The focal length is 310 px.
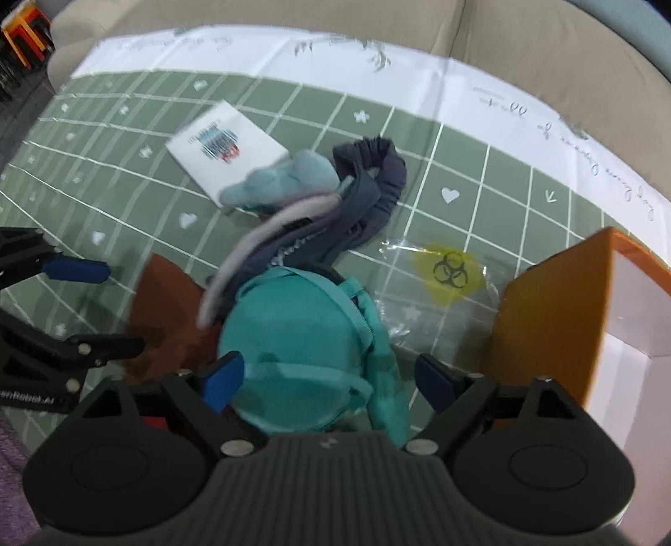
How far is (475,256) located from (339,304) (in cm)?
11.3

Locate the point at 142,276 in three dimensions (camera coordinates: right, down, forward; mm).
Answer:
(-153, -5, 222)

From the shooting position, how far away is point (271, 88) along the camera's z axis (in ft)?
0.86

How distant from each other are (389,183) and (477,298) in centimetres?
10.4

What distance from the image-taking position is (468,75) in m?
0.27

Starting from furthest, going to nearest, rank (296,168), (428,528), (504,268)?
(504,268)
(296,168)
(428,528)

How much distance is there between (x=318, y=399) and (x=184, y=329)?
0.11 meters

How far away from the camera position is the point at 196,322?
0.666 ft

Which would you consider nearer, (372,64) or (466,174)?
(466,174)

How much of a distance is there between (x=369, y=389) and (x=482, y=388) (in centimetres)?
9.4

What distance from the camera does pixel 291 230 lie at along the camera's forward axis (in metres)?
0.18

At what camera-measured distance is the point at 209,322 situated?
19.1cm

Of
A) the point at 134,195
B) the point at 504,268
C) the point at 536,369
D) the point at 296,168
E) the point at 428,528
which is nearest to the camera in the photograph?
the point at 428,528

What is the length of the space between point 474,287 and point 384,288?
0.07m

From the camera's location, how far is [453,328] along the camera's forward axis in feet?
0.67

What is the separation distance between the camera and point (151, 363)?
0.653ft

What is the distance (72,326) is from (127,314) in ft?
0.25

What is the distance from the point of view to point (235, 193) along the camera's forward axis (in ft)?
0.54

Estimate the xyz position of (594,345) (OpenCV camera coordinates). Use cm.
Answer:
(10.3, 2.5, 8.9)

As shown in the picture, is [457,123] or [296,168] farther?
[457,123]

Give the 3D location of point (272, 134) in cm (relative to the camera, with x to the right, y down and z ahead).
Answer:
(-5.1, -12.9, 24.8)

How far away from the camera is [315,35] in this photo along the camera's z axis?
11.34 inches

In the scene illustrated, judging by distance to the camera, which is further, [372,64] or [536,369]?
[372,64]
